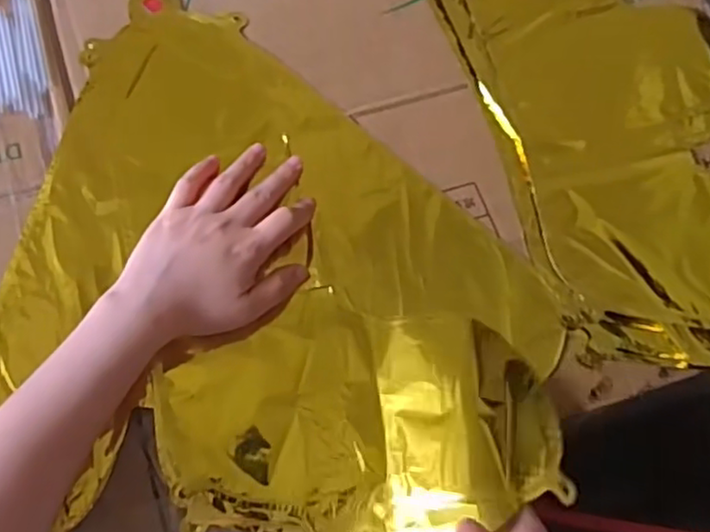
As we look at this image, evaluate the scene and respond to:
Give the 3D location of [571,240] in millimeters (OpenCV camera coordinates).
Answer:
(147, -18, 496)

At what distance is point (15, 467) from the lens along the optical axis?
1.074 ft

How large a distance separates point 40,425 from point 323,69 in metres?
0.32

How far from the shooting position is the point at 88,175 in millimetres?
451

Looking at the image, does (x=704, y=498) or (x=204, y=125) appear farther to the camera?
(x=704, y=498)

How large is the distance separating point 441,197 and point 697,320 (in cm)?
18.9

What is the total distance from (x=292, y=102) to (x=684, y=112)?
0.969ft

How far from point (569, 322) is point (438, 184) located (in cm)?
12.8

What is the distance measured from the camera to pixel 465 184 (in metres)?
0.50

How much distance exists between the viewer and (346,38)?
0.52 meters

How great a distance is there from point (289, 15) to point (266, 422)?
31.3 cm

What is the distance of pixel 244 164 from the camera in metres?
0.46

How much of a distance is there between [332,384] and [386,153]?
6.73 inches

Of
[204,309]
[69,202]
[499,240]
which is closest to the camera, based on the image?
[204,309]

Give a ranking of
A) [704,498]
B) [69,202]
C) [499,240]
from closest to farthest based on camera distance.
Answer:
1. [69,202]
2. [499,240]
3. [704,498]

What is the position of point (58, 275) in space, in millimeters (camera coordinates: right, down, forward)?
(-198, 6, 425)

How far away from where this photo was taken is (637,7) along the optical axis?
1.880 ft

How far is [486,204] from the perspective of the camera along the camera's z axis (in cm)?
49.6

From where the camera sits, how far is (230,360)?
42.6 cm

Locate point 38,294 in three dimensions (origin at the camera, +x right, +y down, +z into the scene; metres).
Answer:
(-0.209, 0.019, 0.417)

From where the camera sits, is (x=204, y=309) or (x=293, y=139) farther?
(x=293, y=139)

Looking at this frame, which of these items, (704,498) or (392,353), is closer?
(392,353)

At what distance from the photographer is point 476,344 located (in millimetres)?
446
